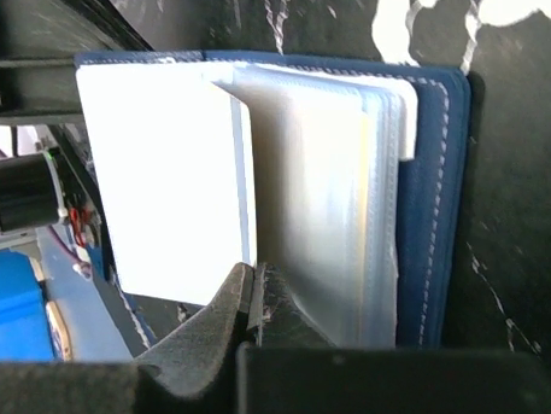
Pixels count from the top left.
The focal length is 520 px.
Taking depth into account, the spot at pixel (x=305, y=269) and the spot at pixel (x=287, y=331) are 0.06 metres apart.
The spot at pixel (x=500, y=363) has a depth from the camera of 0.03 metres.
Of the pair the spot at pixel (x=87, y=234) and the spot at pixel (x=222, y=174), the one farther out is the spot at pixel (x=87, y=234).
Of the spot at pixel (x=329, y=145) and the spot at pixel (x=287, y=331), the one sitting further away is the spot at pixel (x=329, y=145).
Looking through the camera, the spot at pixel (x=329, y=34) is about 0.14 metres away.
